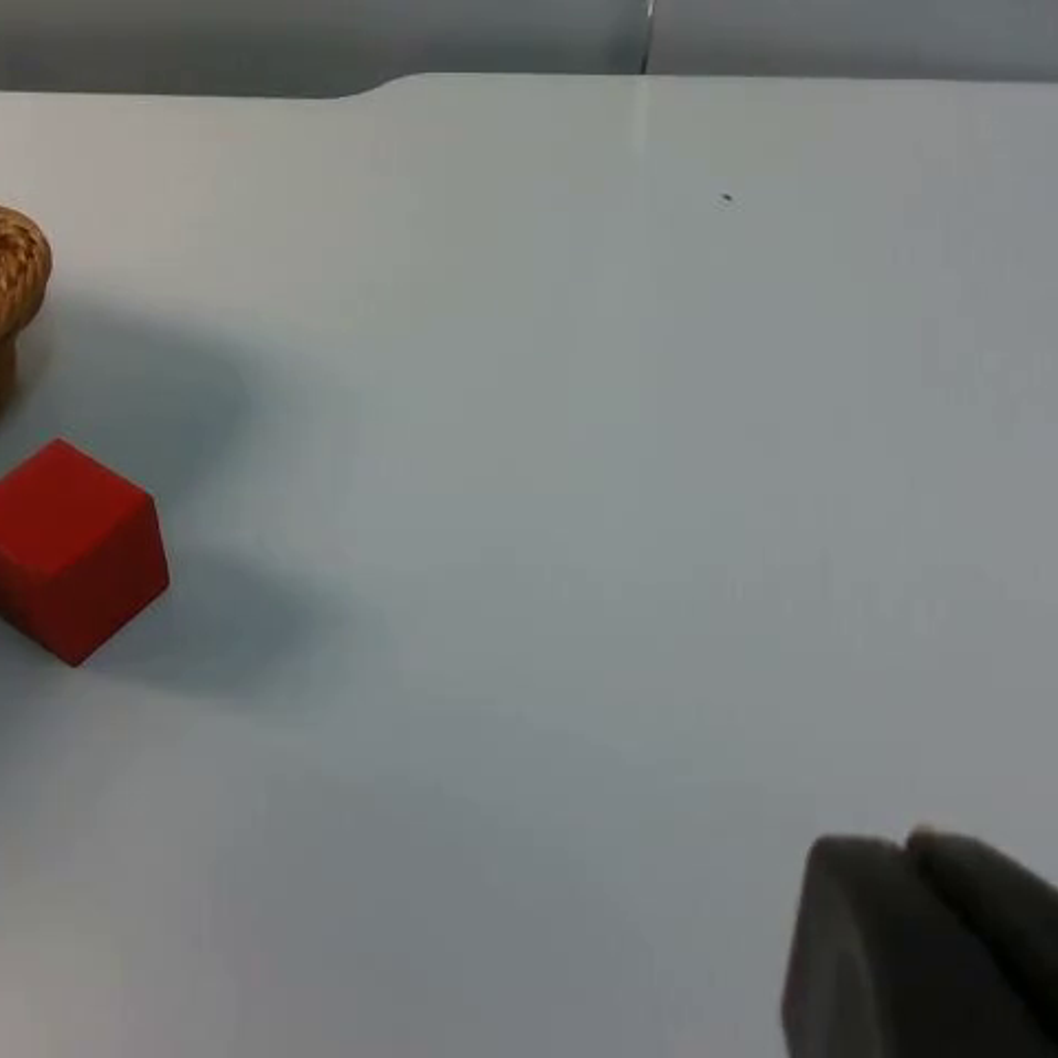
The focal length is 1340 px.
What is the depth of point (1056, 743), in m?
0.455
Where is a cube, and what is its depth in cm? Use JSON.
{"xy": [62, 538], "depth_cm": 45.6}
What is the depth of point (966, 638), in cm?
48.5
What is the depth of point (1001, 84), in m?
0.739
